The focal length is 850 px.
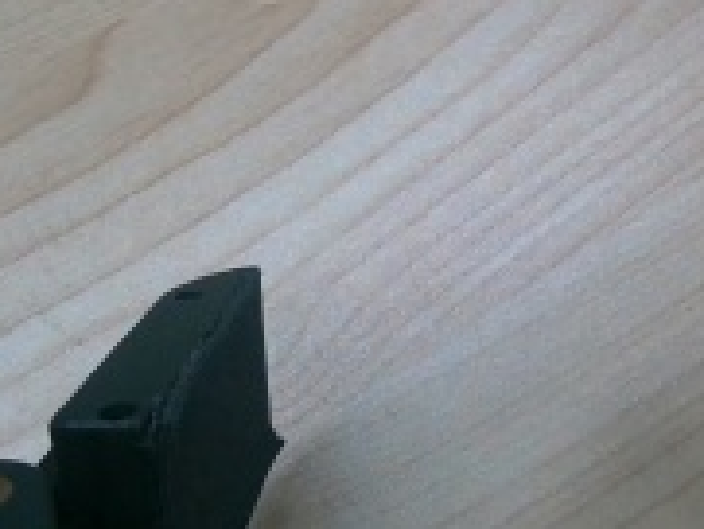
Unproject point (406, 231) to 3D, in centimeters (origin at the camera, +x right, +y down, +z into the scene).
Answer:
(0.9, -0.5, 12.9)

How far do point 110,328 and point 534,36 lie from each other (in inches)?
3.39

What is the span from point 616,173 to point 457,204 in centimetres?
2.6

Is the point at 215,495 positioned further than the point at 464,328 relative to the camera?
No

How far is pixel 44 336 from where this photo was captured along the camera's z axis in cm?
12.4

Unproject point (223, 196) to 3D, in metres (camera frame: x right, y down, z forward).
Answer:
(-0.019, -0.010, 0.135)

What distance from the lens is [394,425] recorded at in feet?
0.37

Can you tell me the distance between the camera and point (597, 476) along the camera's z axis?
4.18 inches

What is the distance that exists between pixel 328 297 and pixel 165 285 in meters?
0.02

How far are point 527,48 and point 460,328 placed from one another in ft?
0.18

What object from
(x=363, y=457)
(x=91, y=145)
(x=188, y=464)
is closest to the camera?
(x=188, y=464)

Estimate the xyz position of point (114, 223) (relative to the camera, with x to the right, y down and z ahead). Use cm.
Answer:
(-3.5, -0.6, 13.4)

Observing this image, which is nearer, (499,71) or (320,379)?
(320,379)

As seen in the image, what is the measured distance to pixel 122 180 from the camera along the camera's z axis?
13.8 cm

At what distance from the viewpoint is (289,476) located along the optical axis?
0.361ft

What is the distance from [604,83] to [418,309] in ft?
0.18

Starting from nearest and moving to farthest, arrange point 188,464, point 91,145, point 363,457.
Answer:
point 188,464
point 363,457
point 91,145

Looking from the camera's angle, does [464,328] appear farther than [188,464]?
Yes

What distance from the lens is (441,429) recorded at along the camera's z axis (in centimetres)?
11.1

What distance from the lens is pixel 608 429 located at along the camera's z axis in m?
0.11

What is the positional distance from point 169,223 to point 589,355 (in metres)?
0.07

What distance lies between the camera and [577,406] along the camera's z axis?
0.365 ft

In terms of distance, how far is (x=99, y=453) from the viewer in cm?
6.9
